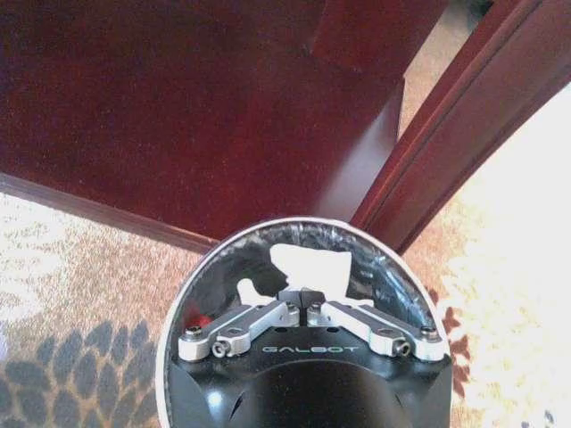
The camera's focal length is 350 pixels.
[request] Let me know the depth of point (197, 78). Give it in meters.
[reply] 0.610 meters
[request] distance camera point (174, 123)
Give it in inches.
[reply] 22.1 inches
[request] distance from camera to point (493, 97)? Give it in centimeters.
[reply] 26.0 centimeters
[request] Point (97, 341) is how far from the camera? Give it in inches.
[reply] 18.8 inches
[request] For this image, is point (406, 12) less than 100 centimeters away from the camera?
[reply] yes
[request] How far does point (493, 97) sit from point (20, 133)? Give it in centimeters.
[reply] 59.4 centimeters
